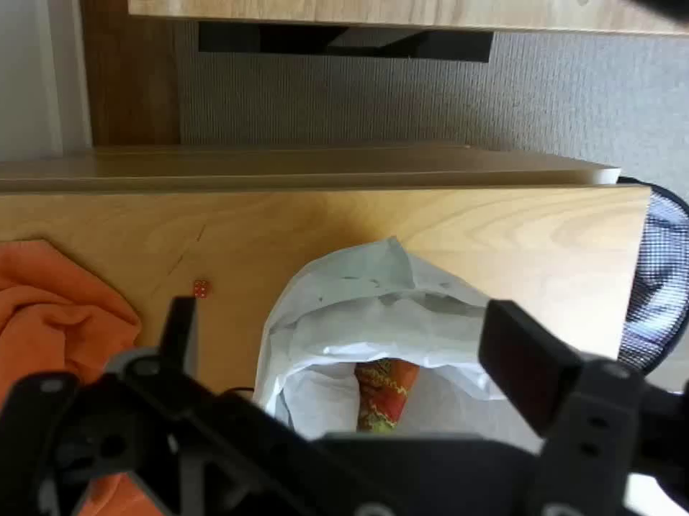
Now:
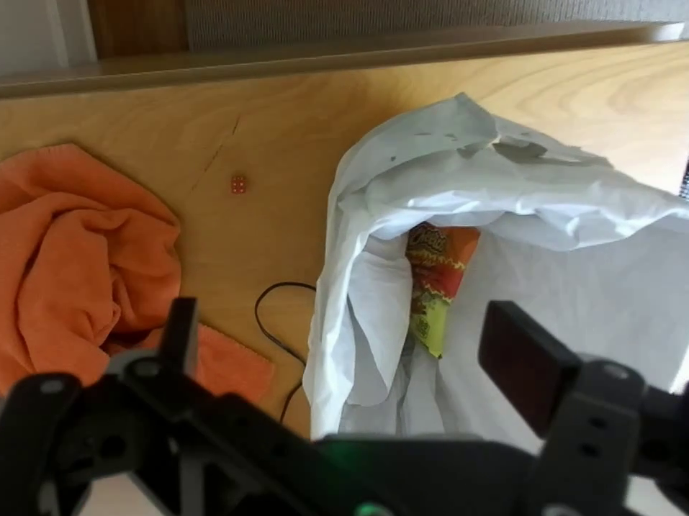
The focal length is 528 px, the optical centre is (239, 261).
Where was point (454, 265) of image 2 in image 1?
[397, 389]
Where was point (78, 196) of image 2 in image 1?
[42, 290]
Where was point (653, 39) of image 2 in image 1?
[591, 182]
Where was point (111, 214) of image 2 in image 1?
[73, 309]
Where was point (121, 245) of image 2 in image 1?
[79, 341]
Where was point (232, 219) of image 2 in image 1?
hidden
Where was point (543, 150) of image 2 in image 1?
[460, 301]
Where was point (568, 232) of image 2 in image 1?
[480, 385]
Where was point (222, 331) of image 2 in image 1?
hidden
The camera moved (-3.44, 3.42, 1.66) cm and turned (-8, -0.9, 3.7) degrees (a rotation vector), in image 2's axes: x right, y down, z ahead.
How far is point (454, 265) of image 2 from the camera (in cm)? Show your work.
In image 1: (397, 389)
Lens distortion: small
Corrected for the turn = (397, 389) rotated by (8, 0.9, -3.7) degrees = (408, 303)
Parallax in x = 408 - 454 = -46 px
Pixels from centre = 408 - 239 = 169 px
Depth = (focal length · move right - pixels from centre · move ahead) / parallax = (528 · (-3.44) - 169 · 1.66) / (-46) = (-1816.32 - 280.54) / (-46) = -2096.86 / (-46) = 45.6 cm
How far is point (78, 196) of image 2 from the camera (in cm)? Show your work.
In image 1: (42, 290)
Lens distortion: small
Corrected for the turn = (42, 290) rotated by (8, 0.9, -3.7) degrees = (51, 229)
Parallax in y = 229 - 196 = 33 px
Pixels from centre = 229 - 261 = -32 px
Depth = (focal length · move down - pixels from centre · move ahead) / parallax = (528 · 3.42 - (-32) · 1.66) / 33 = (1805.76 - (-53.12)) / 33 = 1858.88 / 33 = 56.3 cm
